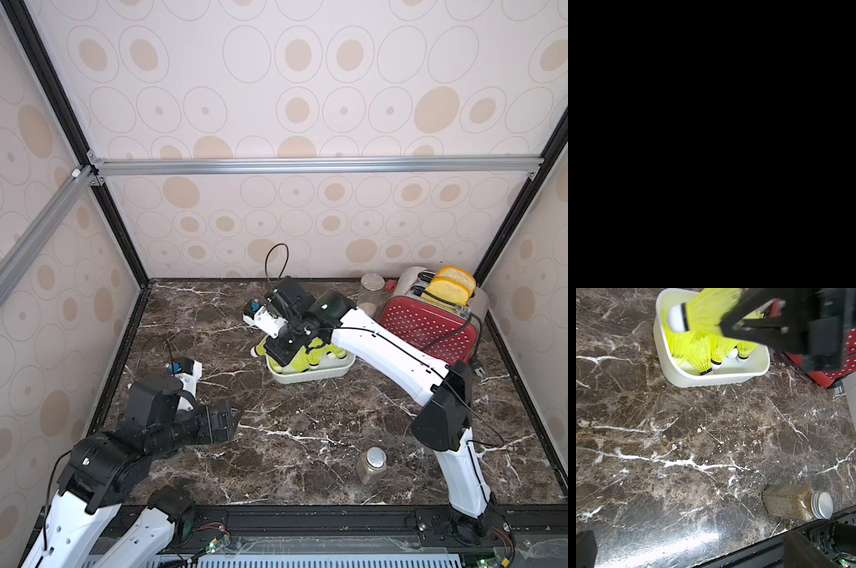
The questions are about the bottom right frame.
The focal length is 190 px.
<question>Work out how far the surface at x=695, y=392 is from the camera's viewpoint. [inches]</question>
<answer>Estimated at 15.7 inches.</answer>
<question>How much distance separates the camera from the storage box at x=713, y=380, in inches?</question>
<answer>The storage box at x=713, y=380 sits about 14.2 inches away.</answer>
<question>What's the depth to the surface at x=600, y=368, in inches?</question>
<answer>The depth is 11.8 inches.</answer>
<question>Depth to the surface at x=822, y=501, please. [inches]</question>
<answer>Roughly 14.2 inches from the viewpoint.</answer>
<question>What's the 3D distance the surface at x=626, y=420 to the storage box at x=713, y=380, in inches?</question>
<answer>Approximately 6.6 inches.</answer>
<question>The marble at x=623, y=436 is how far from the camera, in inches?</question>
<answer>That's 11.8 inches.</answer>
